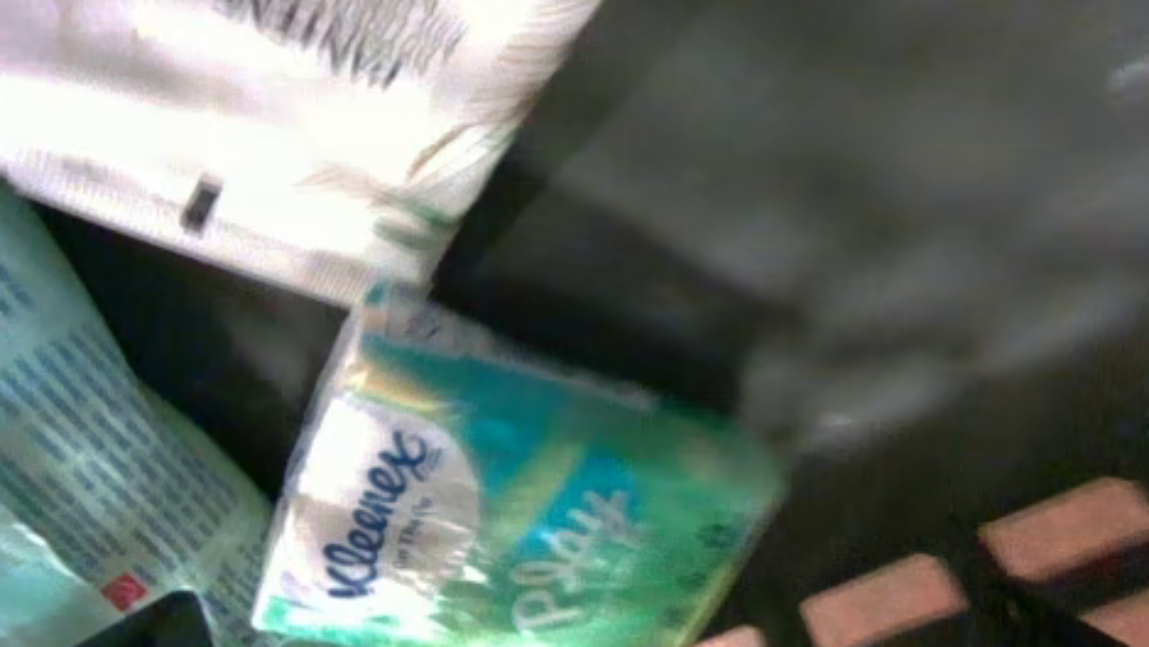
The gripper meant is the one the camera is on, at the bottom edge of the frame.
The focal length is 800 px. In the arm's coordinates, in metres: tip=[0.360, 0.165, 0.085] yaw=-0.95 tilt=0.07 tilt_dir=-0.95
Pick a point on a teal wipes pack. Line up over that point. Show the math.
Teal wipes pack: at (527, 510)
Going straight down, the gripper lands at: (578, 482)
Gap right in the image: about -0.008 m
Gap up in the image: about -0.003 m
Image right, in the arm's axes = (cos(yaw), sin(yaw)) = (cos(-0.95), sin(-0.95)) = (0.582, -0.813)
Image up, in the arm's axes = (-sin(yaw), cos(yaw)) = (0.813, 0.582)
Move = gap right * image right + gap up * image up = -0.008 * (0.582, -0.813) + (-0.003) * (0.813, 0.582) = (-0.007, 0.005) m
Target = tip + move = (0.360, 0.165) + (-0.007, 0.005) = (0.353, 0.170) m
Distance to move = sqrt((-0.007)^2 + 0.005^2) = 0.009 m
Lined up before the move (within 0.02 m)? 0.009 < 0.02, so yes
